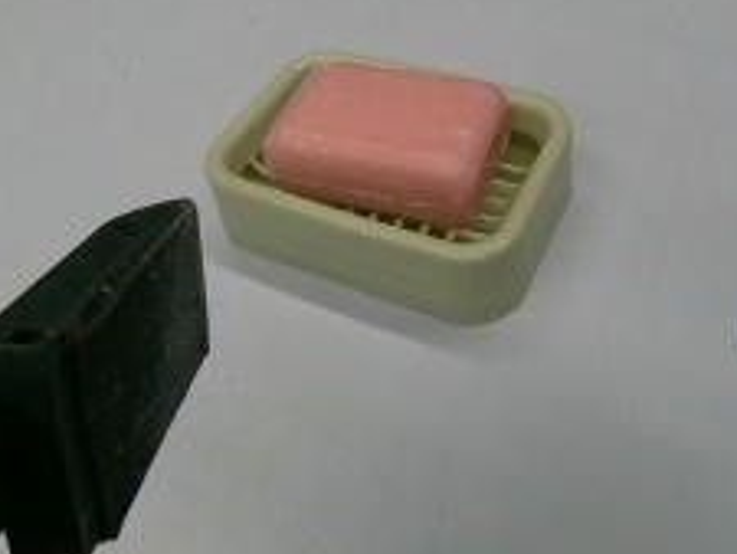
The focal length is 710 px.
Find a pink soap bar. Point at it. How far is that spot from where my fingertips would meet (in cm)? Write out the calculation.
Where the fingertips would meet: at (474, 254), depth ≈ 11.2 cm
Pink soap bar: at (388, 136), depth ≈ 23.8 cm
Ahead = object depth - fingertip depth = 23.8 - 11.2 = 12.6 cm
Right of the fingertips ≈ -1.9 cm
Down from the fingertips ≈ -3.2 cm
Distance = √(ahead² + right² + down²) = √(12.6² + (-1.9)² + (-3.2)²) = 13.1 cm
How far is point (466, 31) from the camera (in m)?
0.354
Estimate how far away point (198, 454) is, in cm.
21.8
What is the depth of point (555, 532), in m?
0.193
